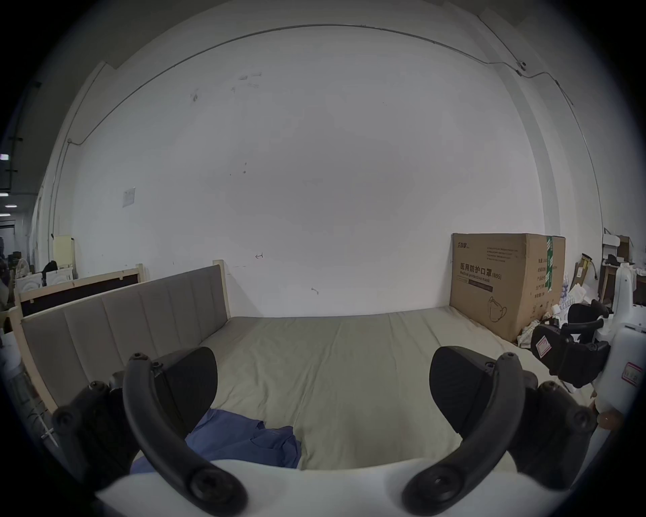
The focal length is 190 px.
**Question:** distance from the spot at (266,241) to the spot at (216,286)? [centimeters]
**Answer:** 41 cm

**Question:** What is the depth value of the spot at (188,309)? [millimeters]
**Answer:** 725 mm

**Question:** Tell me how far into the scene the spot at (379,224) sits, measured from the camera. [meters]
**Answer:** 1.08 m

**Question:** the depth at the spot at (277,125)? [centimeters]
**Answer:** 103 cm

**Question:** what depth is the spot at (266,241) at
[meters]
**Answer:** 1.11 m

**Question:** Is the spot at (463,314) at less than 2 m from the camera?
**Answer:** yes

